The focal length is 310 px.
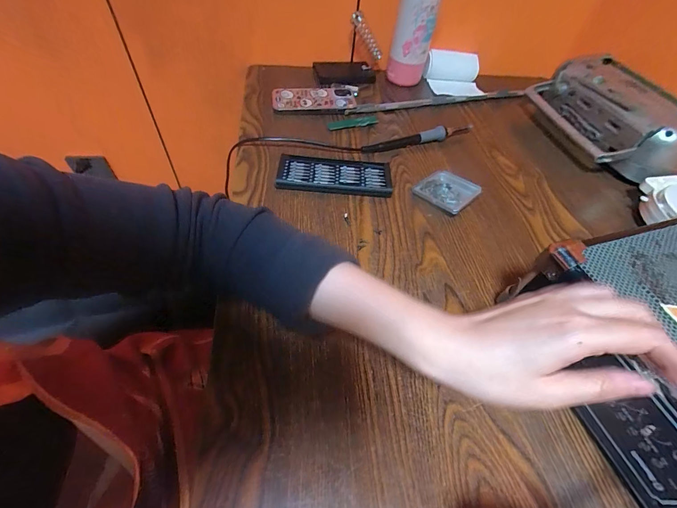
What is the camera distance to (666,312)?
9.02 inches

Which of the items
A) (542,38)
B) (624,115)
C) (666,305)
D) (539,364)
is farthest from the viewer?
(542,38)

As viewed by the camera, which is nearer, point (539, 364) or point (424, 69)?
point (539, 364)

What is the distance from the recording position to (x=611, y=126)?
0.472m

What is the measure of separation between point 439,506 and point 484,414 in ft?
0.262

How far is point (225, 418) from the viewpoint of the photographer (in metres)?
0.252

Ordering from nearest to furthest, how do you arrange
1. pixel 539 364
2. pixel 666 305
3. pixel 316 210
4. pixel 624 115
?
pixel 539 364, pixel 666 305, pixel 316 210, pixel 624 115

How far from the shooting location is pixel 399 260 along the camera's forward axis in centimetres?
36.4

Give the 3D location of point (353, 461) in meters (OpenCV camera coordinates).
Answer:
(0.011, 0.160, 0.242)

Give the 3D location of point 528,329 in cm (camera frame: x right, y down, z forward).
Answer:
(10.5, 4.2, 17.4)

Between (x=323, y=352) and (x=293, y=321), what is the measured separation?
4.1cm

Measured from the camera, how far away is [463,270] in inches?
14.15

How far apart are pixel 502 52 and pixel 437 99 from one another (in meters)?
0.230

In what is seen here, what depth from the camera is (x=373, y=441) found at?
251 mm

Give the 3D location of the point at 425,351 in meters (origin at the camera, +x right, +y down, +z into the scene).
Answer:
(0.054, 0.060, 0.194)

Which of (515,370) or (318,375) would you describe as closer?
(515,370)

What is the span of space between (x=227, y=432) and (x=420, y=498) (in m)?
0.154

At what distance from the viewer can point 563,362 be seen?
0.537 ft

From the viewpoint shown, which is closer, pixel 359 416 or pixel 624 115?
pixel 359 416

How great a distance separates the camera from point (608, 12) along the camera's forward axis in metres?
0.610

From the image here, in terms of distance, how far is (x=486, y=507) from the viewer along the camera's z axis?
23.1 centimetres

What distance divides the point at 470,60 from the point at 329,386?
619 mm

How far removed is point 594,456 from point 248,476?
10.92 inches
